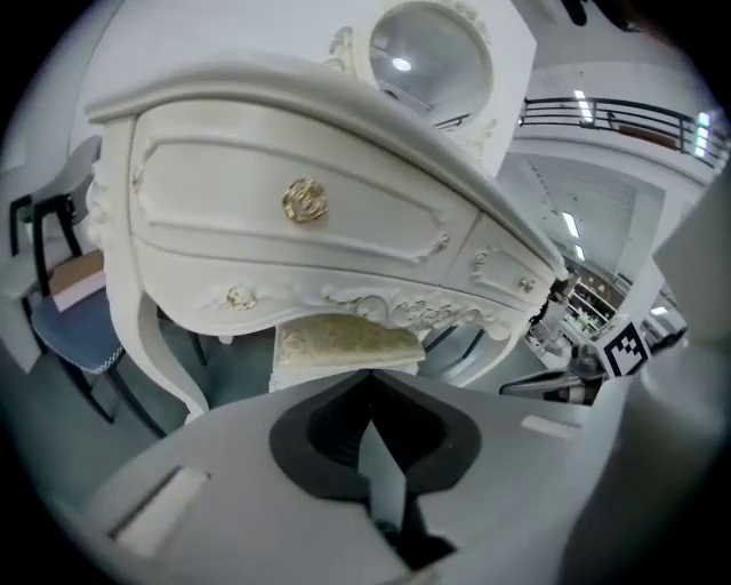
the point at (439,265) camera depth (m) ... 0.21
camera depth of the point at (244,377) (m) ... 0.53
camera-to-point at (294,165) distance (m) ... 0.10
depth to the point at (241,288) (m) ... 0.14
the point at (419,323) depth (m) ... 0.26
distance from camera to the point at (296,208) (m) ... 0.12
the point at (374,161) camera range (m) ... 0.12
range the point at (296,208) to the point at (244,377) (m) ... 0.70
